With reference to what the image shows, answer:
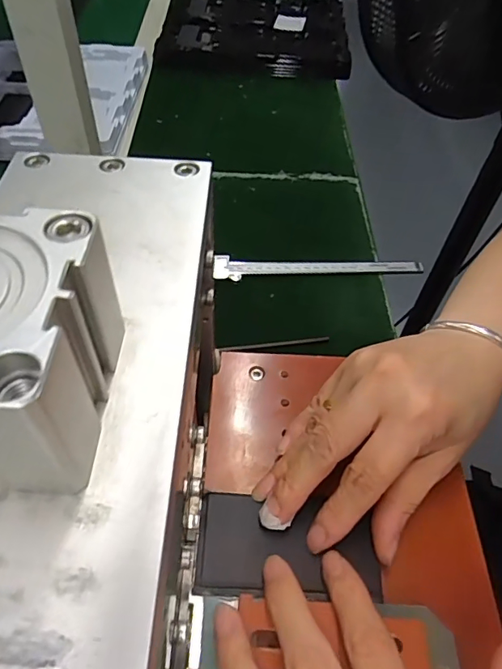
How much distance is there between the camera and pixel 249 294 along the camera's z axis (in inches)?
19.00

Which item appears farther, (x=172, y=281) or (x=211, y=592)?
(x=211, y=592)

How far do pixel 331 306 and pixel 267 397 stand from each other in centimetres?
21.7

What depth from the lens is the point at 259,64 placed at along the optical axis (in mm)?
766

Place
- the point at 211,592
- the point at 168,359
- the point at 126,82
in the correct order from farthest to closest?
the point at 126,82, the point at 211,592, the point at 168,359

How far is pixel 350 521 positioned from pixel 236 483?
63 millimetres

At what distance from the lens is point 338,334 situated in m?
0.458

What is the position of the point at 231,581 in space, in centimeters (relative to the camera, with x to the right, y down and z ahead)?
(-0.9, 11.5, 22.7)

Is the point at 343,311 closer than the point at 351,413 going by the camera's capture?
No

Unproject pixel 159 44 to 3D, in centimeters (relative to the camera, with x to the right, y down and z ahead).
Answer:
(-14.4, -45.4, 76.5)

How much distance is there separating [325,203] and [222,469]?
42.2 centimetres

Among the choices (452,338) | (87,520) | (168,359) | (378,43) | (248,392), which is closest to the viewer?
(87,520)

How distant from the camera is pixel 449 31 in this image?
1.768 ft

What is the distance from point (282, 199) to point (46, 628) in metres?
0.553

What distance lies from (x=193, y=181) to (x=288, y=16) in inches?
33.69

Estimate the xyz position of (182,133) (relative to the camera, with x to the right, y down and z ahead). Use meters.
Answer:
(-0.096, -0.282, 0.684)

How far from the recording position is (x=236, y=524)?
240 mm

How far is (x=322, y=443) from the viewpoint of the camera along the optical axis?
223mm

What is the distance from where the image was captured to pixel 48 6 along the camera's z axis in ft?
1.215

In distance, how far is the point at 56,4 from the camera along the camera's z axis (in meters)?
0.372

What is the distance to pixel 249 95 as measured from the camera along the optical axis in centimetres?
73.1

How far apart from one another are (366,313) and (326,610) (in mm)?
315

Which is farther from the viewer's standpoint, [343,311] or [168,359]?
[343,311]
